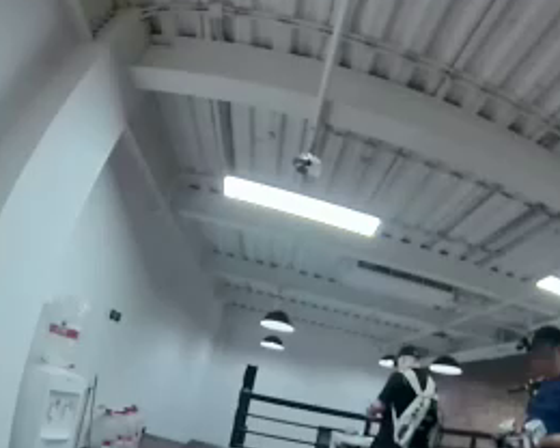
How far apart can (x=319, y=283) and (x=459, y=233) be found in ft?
7.178

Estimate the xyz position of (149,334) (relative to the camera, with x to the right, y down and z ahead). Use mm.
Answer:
(-1534, 1209, 3506)

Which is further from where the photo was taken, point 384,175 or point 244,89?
point 384,175

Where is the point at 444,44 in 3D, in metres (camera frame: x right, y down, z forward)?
(0.871, -1.056, 1.679)

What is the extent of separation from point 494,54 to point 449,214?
5.403 feet

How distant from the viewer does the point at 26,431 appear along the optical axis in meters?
1.387

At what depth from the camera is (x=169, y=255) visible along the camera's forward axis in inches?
149.45

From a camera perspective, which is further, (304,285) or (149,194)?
(304,285)

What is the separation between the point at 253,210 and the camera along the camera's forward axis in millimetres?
3632

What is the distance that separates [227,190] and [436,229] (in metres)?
2.128

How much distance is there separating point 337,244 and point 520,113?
84.99 inches

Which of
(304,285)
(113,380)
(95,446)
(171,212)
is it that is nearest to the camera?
(95,446)

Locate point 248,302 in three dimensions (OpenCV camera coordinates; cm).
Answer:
(-50.1, 120.0, 496.2)

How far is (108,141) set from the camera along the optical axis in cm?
194.3

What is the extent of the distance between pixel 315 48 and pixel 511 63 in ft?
3.694

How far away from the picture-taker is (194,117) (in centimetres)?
274.7

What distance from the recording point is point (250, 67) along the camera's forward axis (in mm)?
1932

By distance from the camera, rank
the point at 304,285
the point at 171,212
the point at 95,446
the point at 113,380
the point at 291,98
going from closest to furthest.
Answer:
the point at 291,98 < the point at 95,446 < the point at 113,380 < the point at 171,212 < the point at 304,285

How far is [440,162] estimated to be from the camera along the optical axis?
7.953 ft

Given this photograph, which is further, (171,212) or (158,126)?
(171,212)

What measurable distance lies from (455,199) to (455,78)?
48.68 inches

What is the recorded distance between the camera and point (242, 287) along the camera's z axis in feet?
16.389

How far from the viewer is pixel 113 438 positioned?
2423mm
